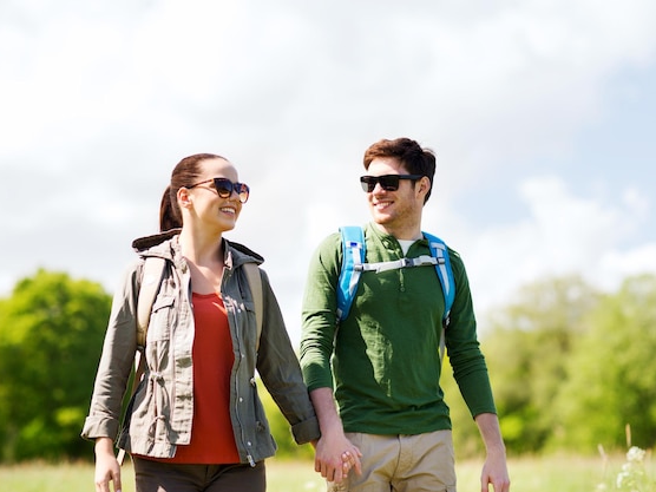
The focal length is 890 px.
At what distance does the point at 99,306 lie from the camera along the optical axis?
47006mm

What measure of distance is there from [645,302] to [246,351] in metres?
42.3

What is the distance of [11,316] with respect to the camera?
45613mm

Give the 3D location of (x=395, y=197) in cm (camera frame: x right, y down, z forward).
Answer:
(40, -29, 522)

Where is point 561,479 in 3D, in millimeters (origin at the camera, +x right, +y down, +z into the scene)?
(3483, 3492, 13221)

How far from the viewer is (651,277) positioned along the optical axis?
43.8 m

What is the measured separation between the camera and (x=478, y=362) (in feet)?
17.8

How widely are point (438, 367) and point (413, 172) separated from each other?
3.81 feet

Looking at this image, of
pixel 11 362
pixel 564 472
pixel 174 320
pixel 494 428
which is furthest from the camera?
pixel 11 362

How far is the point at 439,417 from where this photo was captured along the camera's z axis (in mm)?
5048

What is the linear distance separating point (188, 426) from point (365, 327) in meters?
1.21

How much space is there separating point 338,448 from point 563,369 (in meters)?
48.8

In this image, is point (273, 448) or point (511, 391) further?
point (511, 391)

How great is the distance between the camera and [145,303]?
450cm

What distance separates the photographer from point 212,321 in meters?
4.48

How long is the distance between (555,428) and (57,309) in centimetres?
2805

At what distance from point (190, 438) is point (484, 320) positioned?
162 ft

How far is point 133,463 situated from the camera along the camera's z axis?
4440 millimetres

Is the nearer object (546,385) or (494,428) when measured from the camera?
(494,428)

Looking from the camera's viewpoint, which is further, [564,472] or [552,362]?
[552,362]

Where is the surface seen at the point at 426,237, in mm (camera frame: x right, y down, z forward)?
(595, -50, 5349)

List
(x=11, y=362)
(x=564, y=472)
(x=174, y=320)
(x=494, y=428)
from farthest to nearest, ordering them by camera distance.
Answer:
(x=11, y=362) > (x=564, y=472) > (x=494, y=428) > (x=174, y=320)

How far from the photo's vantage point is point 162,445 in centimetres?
428
